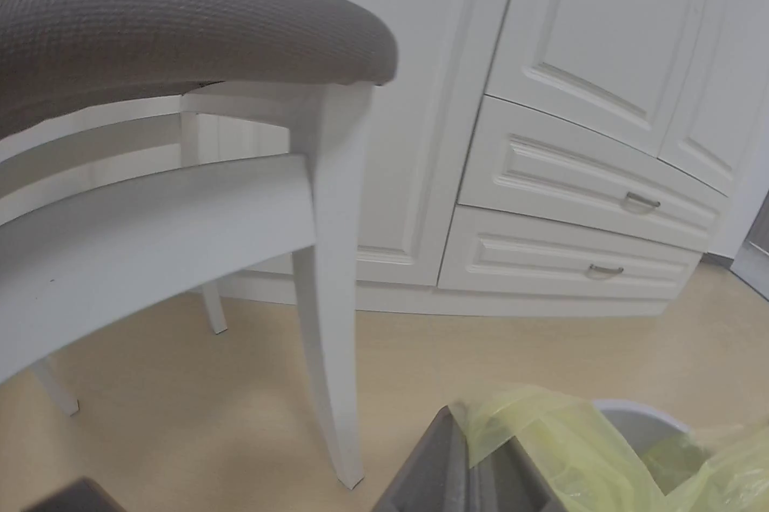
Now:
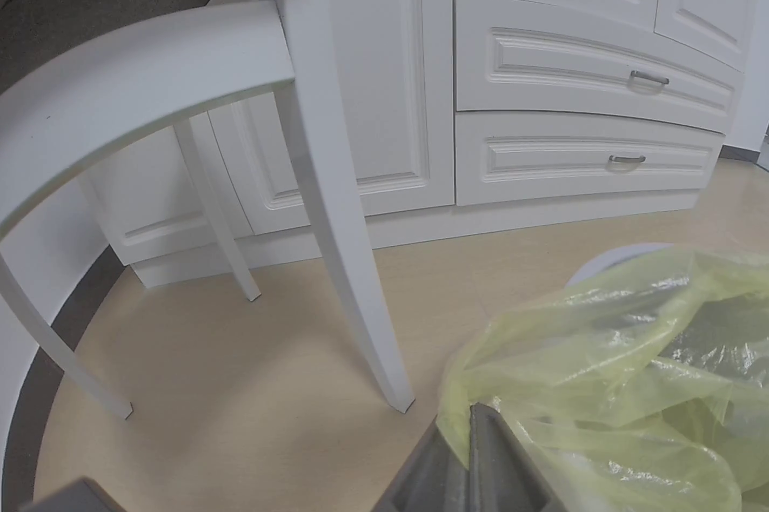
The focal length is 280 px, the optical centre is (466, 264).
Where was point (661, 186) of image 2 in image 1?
[633, 295]
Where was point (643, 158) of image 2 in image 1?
[622, 269]
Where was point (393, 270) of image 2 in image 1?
[363, 337]
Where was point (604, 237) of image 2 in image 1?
[571, 338]
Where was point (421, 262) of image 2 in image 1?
[391, 335]
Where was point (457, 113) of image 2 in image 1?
[458, 205]
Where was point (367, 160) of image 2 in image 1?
[362, 229]
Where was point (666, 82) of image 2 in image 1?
[658, 205]
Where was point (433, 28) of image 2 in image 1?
[455, 122]
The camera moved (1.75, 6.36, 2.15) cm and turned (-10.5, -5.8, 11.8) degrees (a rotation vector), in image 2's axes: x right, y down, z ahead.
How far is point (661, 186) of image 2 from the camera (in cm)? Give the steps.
Same point in image 1: (633, 295)
Lens distortion: too large to triangulate
Depth ~ 64.5 cm
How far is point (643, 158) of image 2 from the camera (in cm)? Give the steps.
Same point in image 1: (622, 269)
Lens distortion: too large to triangulate
Depth ~ 56.4 cm
